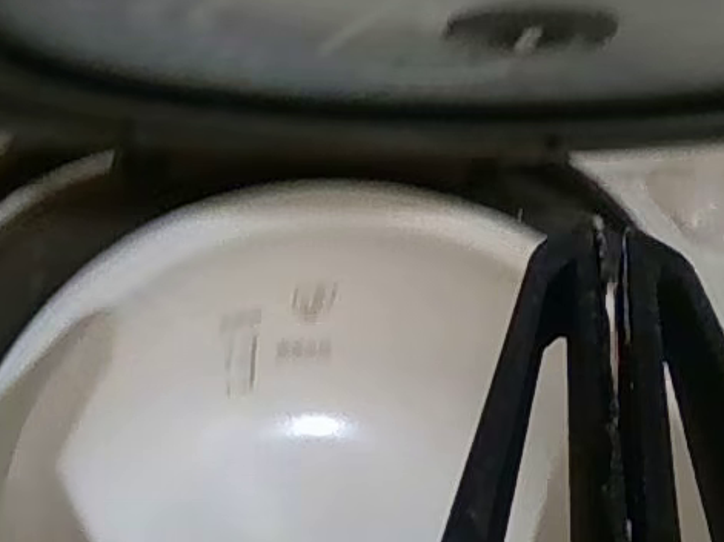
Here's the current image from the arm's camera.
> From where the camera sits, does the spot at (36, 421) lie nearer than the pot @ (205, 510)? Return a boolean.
true
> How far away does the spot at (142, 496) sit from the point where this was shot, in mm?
348
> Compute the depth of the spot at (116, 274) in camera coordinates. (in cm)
29.6
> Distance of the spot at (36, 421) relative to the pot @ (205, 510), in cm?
11.4
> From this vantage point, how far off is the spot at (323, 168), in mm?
340
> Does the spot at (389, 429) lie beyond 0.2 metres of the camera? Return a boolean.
true
